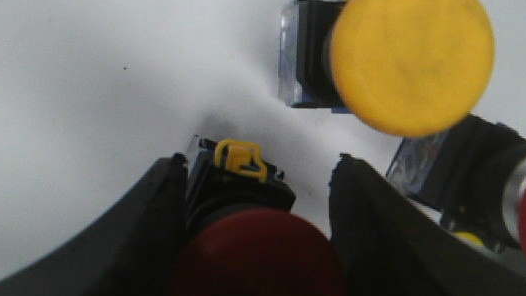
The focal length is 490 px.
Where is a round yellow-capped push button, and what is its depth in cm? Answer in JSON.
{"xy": [413, 41], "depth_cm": 10.8}
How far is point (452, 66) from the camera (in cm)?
11.0
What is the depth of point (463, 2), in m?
0.109
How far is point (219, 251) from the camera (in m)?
0.099
